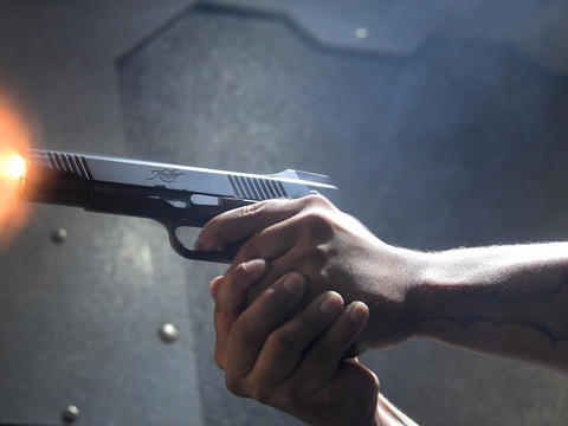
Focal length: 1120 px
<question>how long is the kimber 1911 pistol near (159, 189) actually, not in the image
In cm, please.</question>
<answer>Around 21.5 centimeters</answer>
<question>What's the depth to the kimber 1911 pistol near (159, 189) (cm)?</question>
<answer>Around 77.1 centimeters</answer>
